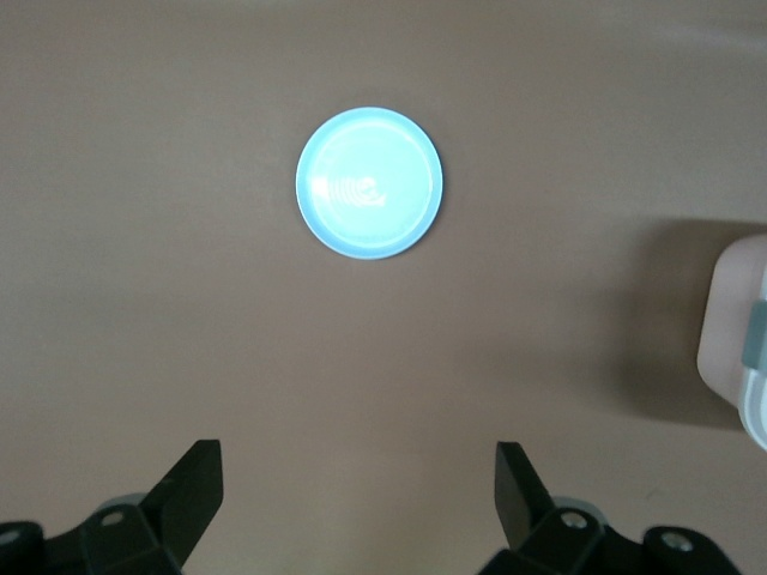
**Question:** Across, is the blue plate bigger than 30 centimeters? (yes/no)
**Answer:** No.

